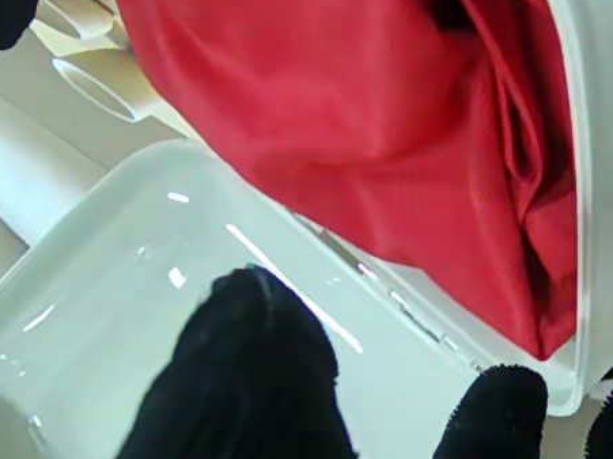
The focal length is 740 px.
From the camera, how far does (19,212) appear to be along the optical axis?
57.4cm

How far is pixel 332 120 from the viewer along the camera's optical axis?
0.234 metres

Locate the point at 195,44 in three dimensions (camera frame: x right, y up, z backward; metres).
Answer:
(-0.034, 0.060, -0.268)

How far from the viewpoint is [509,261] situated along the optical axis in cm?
22.6

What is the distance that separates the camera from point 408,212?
0.829 ft

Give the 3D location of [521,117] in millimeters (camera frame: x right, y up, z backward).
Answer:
(56, 29, -190)

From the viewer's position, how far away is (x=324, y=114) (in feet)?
0.778

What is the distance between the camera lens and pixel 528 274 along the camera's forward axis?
23.0 centimetres

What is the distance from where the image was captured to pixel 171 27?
271 mm

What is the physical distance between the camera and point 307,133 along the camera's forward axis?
0.819 feet

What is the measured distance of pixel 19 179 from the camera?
0.583 metres
